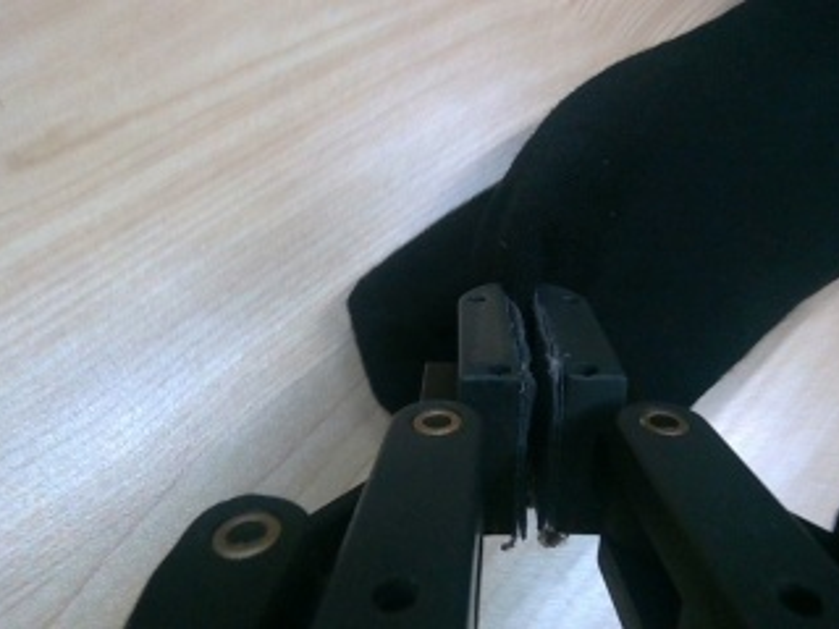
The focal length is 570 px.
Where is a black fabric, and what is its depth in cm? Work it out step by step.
Pixel: (748, 158)
Edges: (613, 69), (775, 320)
Apparent size = sqrt((775 - 613)**2 + (320 - 69)**2) = 299 px
Actual size ~ 9.3 cm
Distance = focal length * actual size / apparent size = 570 * 9.3 / 299 = 17.7 cm
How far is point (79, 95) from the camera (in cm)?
15.7
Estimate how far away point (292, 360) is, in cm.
14.0
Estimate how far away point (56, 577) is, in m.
0.117
